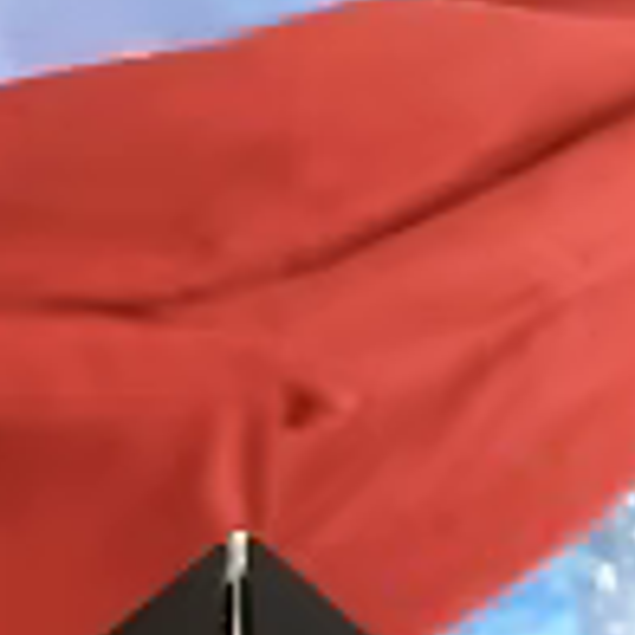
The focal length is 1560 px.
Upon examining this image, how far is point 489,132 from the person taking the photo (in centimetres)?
49.2

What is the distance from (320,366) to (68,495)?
0.286ft

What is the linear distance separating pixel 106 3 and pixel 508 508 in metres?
0.23

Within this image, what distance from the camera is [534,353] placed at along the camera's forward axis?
0.52 metres

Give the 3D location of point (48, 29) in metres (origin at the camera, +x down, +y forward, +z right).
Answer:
(-0.071, 0.382, -0.066)

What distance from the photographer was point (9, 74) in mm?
376

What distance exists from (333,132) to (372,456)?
0.10 m

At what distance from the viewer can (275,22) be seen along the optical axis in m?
0.43

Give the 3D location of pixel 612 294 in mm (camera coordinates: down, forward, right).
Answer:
(-8, 546, 102)

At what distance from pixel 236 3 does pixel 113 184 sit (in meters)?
0.07

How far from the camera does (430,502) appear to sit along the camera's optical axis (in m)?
0.49

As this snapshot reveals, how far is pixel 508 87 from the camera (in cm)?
49.4

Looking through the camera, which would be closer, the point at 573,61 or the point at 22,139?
the point at 22,139

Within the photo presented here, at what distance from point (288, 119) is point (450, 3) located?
0.07m

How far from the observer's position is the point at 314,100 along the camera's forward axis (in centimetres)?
43.8

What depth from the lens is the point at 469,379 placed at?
491 millimetres

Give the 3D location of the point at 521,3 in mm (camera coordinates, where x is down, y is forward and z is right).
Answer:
(-101, 506, 65)

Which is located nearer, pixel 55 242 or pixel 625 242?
pixel 55 242

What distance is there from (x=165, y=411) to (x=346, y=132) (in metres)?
0.10

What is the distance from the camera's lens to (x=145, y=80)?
0.40m
